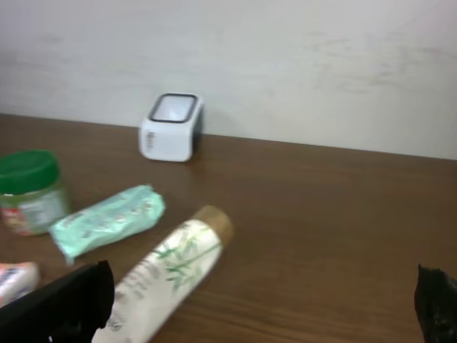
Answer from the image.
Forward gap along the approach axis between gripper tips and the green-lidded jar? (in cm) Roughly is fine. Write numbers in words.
twenty-two centimetres
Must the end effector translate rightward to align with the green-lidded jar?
no
